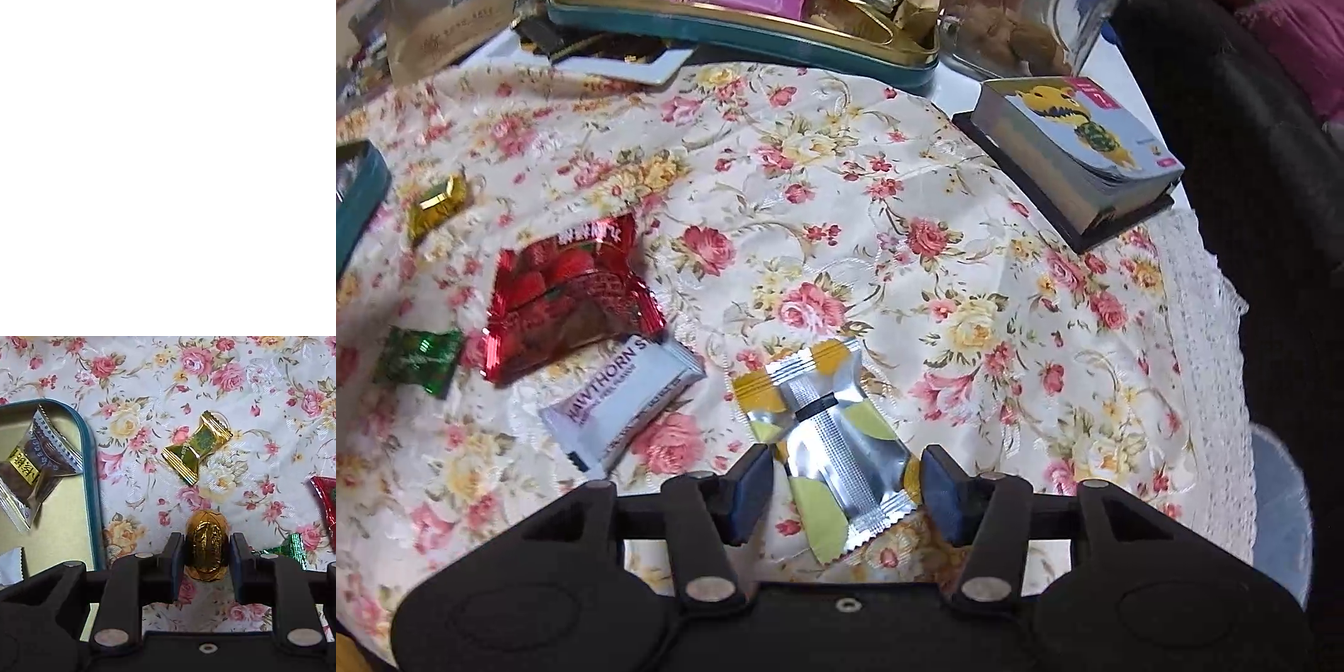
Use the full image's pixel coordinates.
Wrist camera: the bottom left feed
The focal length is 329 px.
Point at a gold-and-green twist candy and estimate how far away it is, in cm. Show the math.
Location: (198, 453)
Edges: (174, 471), (224, 421)
Apparent size = √((224 − 174)² + (471 − 421)²) = 71 px
Physical size ≈ 5.4 cm
Depth = focal length × physical size / apparent size = 329 × 5.4 / 71 = 25.0 cm
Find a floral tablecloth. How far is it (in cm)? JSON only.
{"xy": [251, 389], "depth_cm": 27.3}
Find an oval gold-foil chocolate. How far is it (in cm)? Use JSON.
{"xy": [206, 545], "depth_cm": 14.2}
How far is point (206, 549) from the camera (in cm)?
14.1
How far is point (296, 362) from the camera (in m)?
0.28
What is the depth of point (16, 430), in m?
0.25
